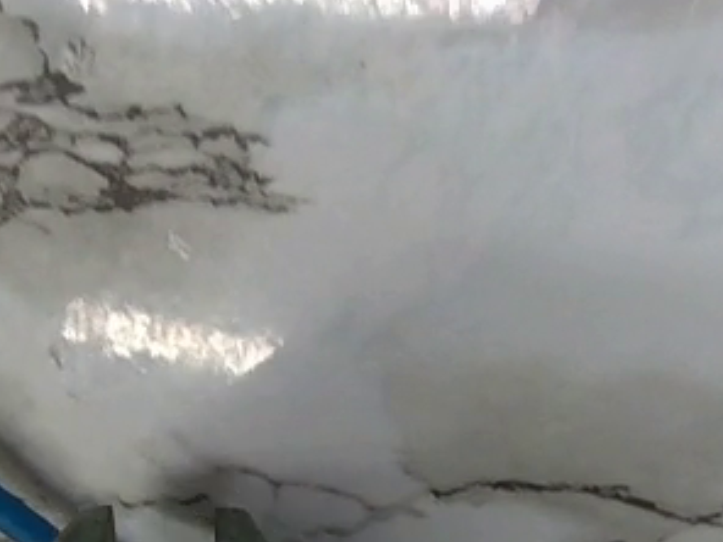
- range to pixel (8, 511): 5.8 in
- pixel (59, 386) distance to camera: 6.0 in
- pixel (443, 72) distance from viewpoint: 5.0 in
